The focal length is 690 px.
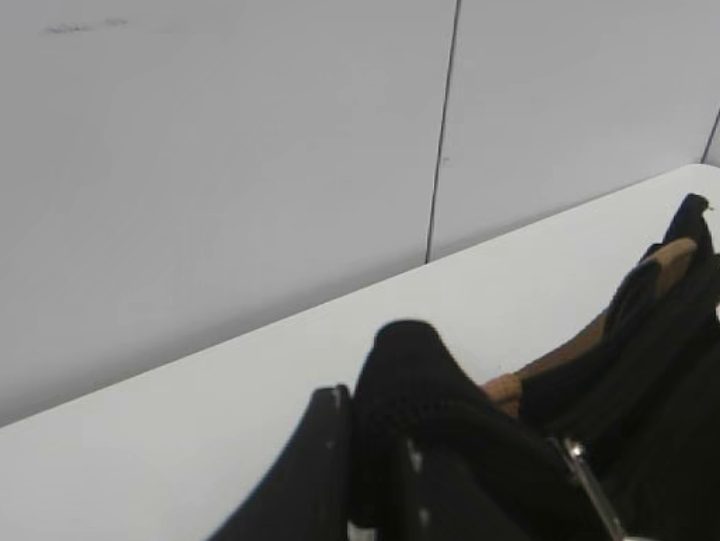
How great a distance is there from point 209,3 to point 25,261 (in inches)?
6.81

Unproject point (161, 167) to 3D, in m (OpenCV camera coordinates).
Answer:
(-0.116, -0.060, 0.402)

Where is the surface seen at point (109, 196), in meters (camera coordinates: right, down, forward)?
(-0.142, -0.042, 0.390)

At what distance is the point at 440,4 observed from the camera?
1.530ft

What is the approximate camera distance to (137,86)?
0.37 meters

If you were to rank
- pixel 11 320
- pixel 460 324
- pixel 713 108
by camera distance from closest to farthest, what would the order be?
pixel 11 320 < pixel 460 324 < pixel 713 108

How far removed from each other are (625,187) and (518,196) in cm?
16.3

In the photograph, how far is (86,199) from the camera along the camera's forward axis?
38.3 centimetres

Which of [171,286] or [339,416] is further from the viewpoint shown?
[171,286]

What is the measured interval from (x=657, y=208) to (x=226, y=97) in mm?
442

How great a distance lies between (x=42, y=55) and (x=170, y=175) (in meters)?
0.10

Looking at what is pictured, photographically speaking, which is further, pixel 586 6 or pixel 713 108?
pixel 713 108

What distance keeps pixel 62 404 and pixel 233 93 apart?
0.21m

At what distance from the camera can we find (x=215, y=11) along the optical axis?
1.234 feet

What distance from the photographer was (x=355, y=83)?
45.6 centimetres

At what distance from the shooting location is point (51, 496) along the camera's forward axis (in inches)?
13.94

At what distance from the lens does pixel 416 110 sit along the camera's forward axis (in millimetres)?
500

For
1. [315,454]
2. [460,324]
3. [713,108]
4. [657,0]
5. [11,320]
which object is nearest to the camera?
[315,454]

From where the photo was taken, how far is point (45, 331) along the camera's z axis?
40.4cm

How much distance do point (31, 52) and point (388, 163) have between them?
254 mm

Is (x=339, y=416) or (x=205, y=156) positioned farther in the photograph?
(x=205, y=156)

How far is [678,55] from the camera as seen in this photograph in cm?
66.3

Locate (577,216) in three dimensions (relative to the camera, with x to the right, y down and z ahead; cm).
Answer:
(20.0, -5.0, 63.6)
